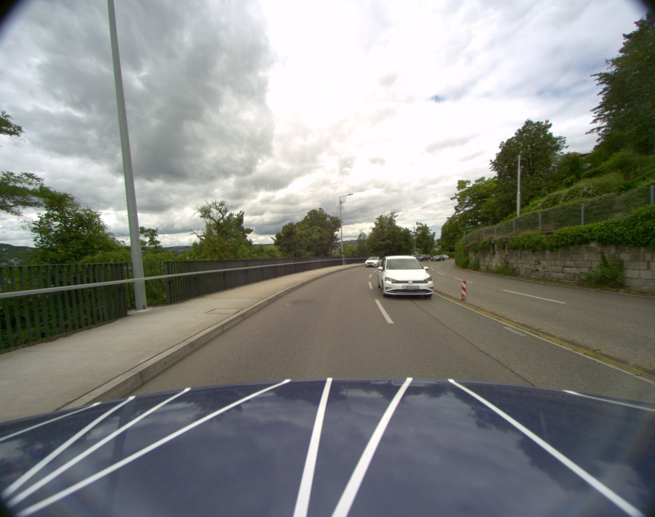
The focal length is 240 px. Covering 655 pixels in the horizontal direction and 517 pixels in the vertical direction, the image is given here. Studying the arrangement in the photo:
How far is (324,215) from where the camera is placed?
37.9 meters

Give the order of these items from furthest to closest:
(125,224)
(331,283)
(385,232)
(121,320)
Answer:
(385,232), (331,283), (125,224), (121,320)

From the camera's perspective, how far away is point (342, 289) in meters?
12.1

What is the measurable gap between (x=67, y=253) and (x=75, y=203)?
5.66ft

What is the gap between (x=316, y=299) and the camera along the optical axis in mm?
9360

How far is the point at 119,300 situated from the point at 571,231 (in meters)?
16.7

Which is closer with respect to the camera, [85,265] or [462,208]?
[85,265]

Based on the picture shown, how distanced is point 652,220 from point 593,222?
10.8 ft

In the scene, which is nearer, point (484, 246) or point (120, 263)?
point (120, 263)

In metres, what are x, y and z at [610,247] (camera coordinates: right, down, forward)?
(11.11, -0.41, 9.17)

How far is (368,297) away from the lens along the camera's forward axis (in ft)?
32.1

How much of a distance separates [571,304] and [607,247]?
3788mm

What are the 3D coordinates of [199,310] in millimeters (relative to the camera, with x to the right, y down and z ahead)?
(-3764, 1515, 6963)

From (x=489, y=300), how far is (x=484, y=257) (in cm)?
1390

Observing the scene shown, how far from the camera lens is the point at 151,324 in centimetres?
562

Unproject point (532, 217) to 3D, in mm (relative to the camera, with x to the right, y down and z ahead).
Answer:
(12355, -2486, 14160)

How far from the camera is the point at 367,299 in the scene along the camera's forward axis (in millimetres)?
9278

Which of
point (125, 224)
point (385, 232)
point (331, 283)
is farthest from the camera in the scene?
point (385, 232)

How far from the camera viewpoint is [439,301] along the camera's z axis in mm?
8610

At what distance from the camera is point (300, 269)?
830 inches

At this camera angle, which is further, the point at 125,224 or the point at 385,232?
the point at 385,232

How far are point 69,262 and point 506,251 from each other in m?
22.2

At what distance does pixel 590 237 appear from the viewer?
382 inches
